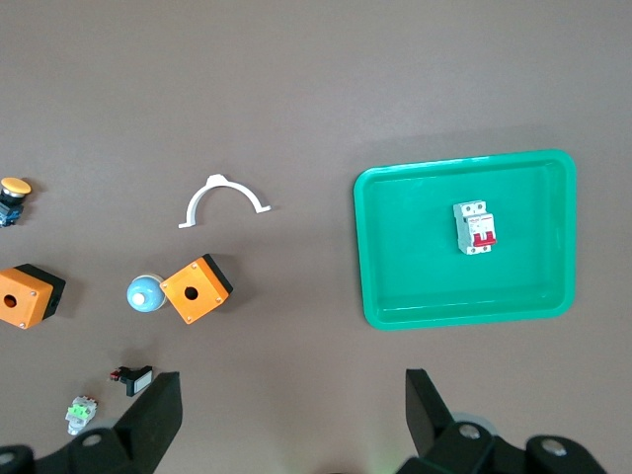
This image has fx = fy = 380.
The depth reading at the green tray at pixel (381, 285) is 24.9 in.
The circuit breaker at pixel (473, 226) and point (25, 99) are 28.6 in apart.
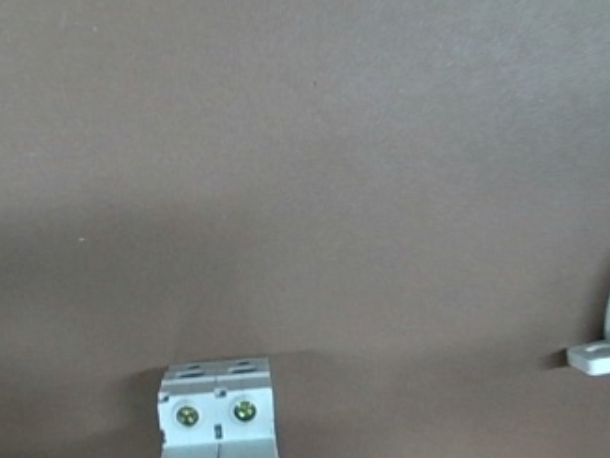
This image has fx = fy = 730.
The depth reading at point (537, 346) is 10.5 in.
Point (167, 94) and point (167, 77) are 0.2 in apart.
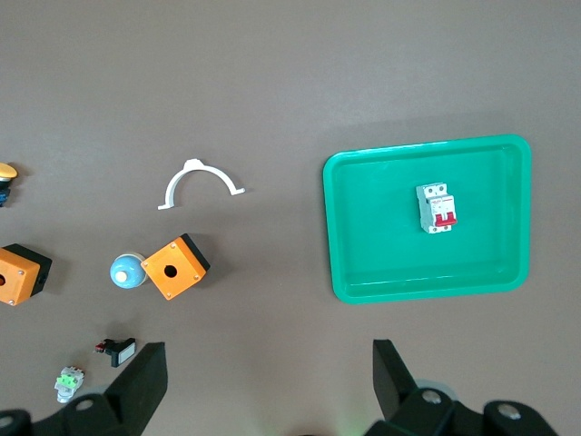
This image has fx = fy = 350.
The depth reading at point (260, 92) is 22.6 in.
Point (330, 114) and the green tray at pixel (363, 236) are 8.4 in apart.
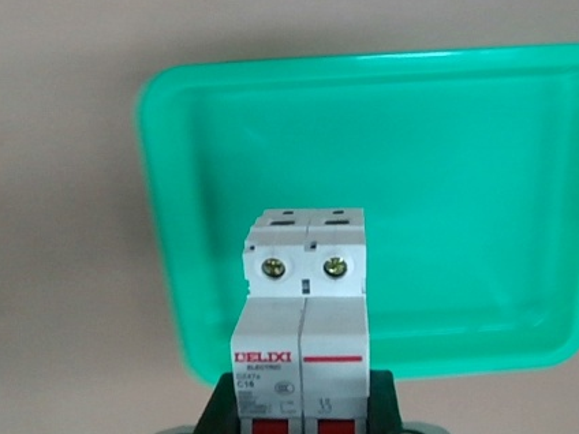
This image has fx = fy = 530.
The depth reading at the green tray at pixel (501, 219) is 15.8 in.
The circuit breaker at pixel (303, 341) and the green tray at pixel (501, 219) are 12.4 in apart.
